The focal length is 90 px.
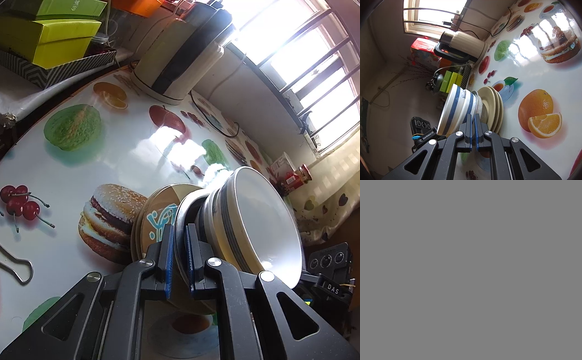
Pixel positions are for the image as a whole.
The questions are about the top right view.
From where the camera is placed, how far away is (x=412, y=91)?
0.987m

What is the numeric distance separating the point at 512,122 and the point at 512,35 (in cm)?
24.5

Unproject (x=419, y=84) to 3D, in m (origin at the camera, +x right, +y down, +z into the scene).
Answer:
(-0.730, -0.135, 1.039)

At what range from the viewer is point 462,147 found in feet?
0.208

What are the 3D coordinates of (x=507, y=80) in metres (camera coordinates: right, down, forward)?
(0.085, -0.031, 0.181)

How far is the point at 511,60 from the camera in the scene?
18.3cm

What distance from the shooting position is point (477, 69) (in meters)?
0.415

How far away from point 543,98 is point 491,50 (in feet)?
0.974

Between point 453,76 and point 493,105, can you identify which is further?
point 453,76

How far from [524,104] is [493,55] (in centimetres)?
22.6

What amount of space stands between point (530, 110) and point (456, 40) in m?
0.397

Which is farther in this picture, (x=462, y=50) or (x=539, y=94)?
(x=462, y=50)

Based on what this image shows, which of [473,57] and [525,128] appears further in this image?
[473,57]

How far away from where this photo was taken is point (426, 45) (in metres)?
0.545

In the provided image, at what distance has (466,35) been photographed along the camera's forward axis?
35.5 centimetres

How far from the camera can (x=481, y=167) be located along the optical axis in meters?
0.153

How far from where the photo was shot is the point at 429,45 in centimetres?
55.6

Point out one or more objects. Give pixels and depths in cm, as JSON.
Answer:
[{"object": "cream plates", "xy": [493, 105], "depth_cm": 15.0}, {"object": "dish", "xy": [477, 101], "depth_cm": 14.5}, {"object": "bowls", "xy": [457, 109], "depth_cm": 12.6}]
